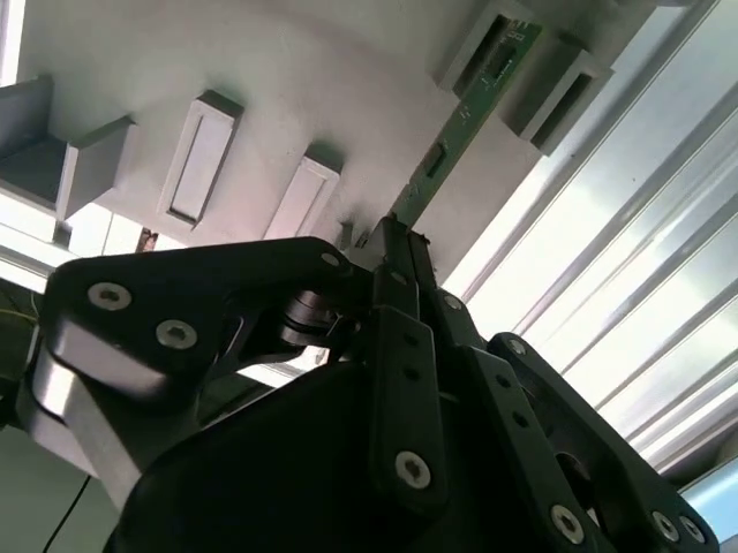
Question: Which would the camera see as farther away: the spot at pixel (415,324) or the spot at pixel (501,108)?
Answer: spot at pixel (501,108)

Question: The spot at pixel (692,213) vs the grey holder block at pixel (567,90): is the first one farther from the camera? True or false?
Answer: true

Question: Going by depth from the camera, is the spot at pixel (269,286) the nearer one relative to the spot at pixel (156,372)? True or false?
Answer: false

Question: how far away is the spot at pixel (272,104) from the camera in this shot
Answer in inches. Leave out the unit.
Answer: 7.4

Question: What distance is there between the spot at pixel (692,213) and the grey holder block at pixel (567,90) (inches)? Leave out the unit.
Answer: 4.0

